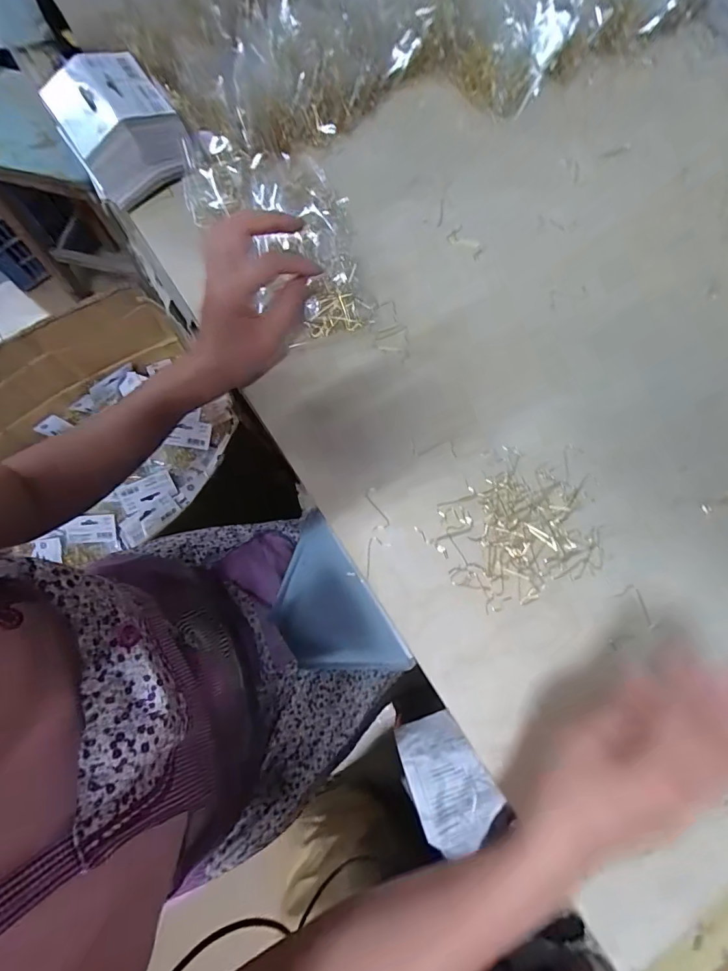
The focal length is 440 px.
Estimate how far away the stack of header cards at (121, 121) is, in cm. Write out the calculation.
Opposite edges: (76, 54), (158, 189)
True span ≈ 15.5 cm
Span in pixels = √((158 - 76)² + (189 - 54)²) = 158 px
Distance = focal length × true span / span in pixels = 440 × 15.5 / 158 = 43.2 cm
